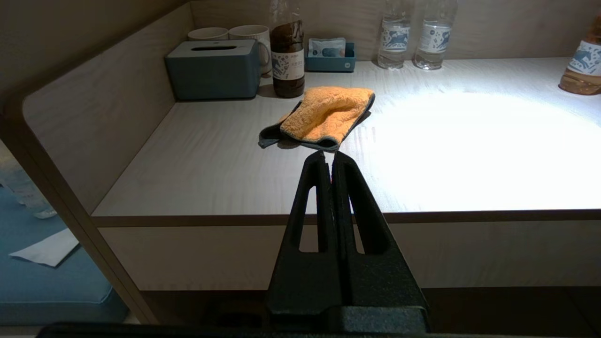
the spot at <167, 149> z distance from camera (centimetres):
48.9
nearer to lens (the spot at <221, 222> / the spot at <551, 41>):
spot at <221, 222>
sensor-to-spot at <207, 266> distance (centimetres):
43.3
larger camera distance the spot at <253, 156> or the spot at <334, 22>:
spot at <334, 22>
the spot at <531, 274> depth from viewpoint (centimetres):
44.4
